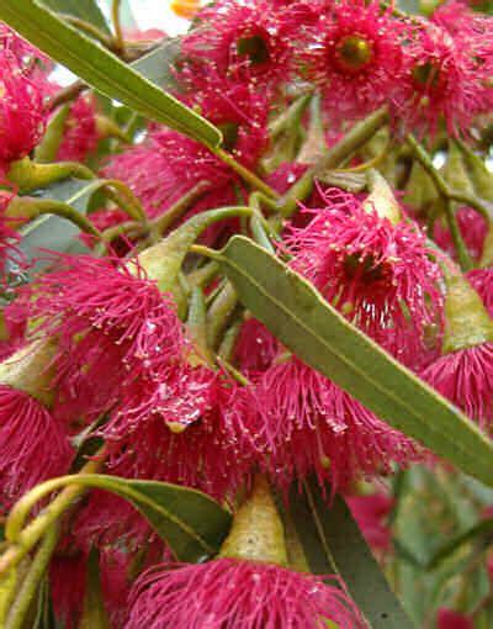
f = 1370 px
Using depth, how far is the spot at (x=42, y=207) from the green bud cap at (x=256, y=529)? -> ~0.072 meters.
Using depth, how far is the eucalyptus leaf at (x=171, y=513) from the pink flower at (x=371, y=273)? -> ~0.058 meters.
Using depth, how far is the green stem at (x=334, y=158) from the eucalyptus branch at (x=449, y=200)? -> ~0.028 meters.
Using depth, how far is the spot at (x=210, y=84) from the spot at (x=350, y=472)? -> ~0.088 meters.
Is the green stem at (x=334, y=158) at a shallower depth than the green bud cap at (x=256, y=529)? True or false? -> False.
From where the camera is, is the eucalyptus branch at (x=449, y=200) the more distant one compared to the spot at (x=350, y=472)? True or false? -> True.
